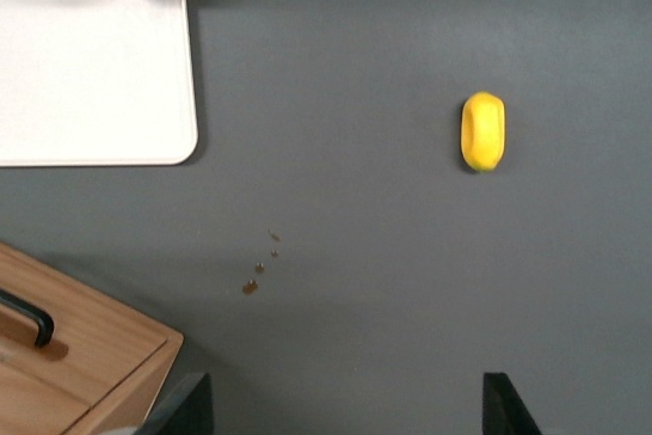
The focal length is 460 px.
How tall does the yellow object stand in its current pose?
4.6 cm
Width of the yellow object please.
4.6 cm
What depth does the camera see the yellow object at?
47.8 cm
